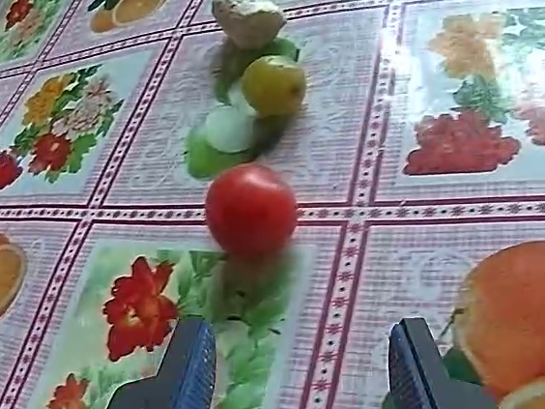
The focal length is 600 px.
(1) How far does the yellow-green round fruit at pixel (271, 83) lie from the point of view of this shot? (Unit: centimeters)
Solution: About 23.7 centimetres.
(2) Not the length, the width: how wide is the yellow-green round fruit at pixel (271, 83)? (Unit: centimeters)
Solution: About 2.6 centimetres.
